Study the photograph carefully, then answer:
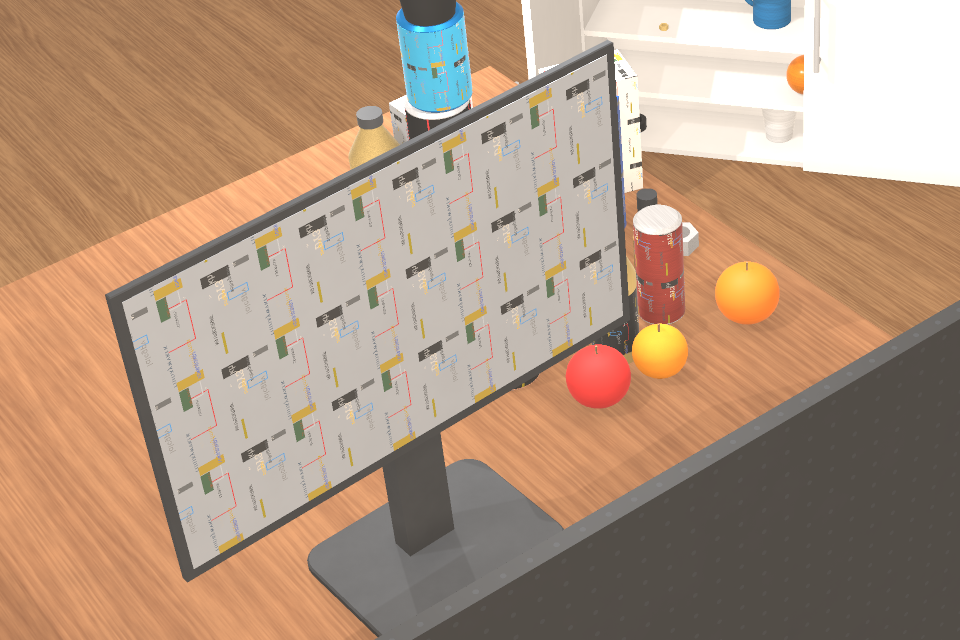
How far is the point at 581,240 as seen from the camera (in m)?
1.847

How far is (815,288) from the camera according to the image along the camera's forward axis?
2201mm

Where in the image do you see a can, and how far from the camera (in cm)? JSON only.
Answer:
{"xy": [659, 264], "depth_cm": 211.7}

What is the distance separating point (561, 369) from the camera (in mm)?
2134

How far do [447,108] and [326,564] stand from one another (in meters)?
0.541

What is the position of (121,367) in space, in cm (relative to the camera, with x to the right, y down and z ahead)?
(-40.7, 5.4, 220.9)

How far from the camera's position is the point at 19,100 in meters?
4.373

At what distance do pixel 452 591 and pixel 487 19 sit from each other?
2745mm

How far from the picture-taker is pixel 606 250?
1877 mm

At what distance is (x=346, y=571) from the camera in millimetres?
1913

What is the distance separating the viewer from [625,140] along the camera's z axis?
2331mm

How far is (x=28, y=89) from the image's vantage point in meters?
4.406

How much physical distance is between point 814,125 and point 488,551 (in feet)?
6.827

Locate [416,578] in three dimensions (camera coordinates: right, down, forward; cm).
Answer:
(-6.2, 25.2, 189.7)

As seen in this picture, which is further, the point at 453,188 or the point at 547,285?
the point at 547,285

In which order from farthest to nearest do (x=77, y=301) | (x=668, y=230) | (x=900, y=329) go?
(x=900, y=329) > (x=77, y=301) > (x=668, y=230)

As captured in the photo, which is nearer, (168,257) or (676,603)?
(676,603)

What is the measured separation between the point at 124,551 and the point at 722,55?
7.521 feet
